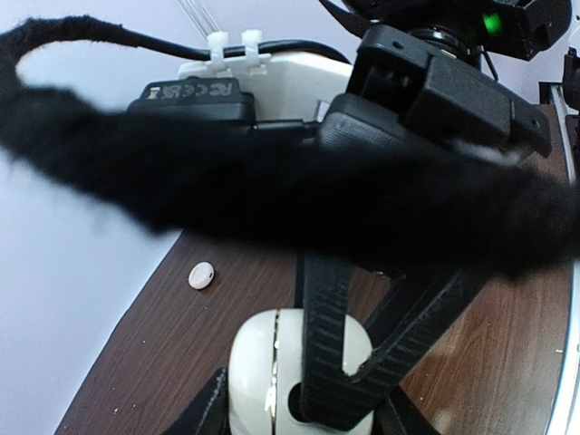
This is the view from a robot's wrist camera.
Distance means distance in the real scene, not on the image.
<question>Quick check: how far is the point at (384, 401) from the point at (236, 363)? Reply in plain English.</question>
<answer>roughly 0.04 metres</answer>
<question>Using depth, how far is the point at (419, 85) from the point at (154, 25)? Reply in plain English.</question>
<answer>Best guess: 0.77 metres.</answer>
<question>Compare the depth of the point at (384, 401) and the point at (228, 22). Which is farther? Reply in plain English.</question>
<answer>The point at (228, 22).</answer>
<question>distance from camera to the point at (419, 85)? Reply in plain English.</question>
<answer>About 0.07 metres.</answer>
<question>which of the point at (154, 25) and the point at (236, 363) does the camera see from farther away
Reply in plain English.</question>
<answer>The point at (154, 25), it's more distant.</answer>
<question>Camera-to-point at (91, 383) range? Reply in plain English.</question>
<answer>Roughly 0.47 metres from the viewpoint.</answer>
